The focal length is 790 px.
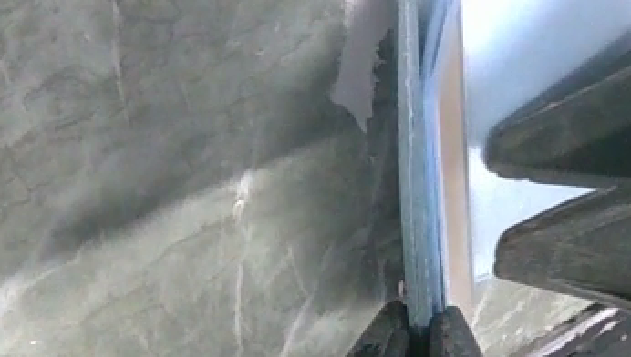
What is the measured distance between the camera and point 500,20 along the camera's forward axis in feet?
0.61

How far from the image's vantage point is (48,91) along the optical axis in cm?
14.9

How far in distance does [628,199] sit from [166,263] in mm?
98

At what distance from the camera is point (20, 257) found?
6.26 inches

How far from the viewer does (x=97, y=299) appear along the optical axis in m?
0.17

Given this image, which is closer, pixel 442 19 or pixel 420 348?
pixel 420 348

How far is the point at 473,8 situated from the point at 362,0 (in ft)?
0.09

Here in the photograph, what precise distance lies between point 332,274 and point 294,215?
0.02 metres

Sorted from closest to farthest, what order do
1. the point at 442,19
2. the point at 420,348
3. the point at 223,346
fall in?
the point at 420,348, the point at 442,19, the point at 223,346

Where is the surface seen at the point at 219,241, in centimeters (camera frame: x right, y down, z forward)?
(-2.0, 1.4, 18.1)

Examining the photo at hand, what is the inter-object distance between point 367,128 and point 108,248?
6.3 cm

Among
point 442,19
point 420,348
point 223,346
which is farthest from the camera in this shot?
point 223,346

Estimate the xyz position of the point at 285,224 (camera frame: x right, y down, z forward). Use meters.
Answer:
(-0.006, 0.011, 0.188)

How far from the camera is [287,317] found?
0.658 ft

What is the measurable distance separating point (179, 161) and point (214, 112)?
0.01 metres

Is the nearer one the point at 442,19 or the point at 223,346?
the point at 442,19

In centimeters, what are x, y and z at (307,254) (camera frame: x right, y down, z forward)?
(-0.1, 1.9, 19.6)

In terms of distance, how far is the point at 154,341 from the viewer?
0.599ft

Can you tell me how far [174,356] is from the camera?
18.7 centimetres

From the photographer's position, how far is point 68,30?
0.15m

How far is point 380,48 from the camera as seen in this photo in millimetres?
182
